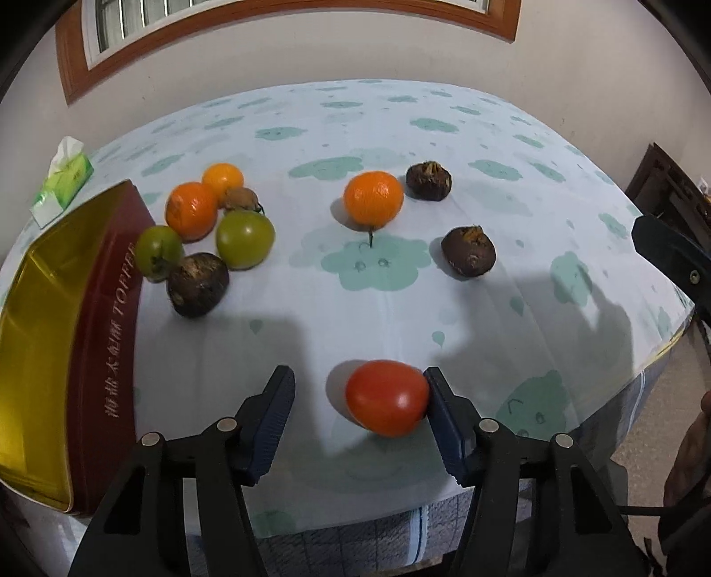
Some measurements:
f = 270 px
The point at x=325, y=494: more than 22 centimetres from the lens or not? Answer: Nope.
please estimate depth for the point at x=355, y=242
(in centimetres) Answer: 17.2
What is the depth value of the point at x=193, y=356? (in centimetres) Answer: 12.5
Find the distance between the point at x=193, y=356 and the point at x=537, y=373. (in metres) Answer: 0.188
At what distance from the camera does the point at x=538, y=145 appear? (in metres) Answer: 0.330
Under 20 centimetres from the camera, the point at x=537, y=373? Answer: Yep.
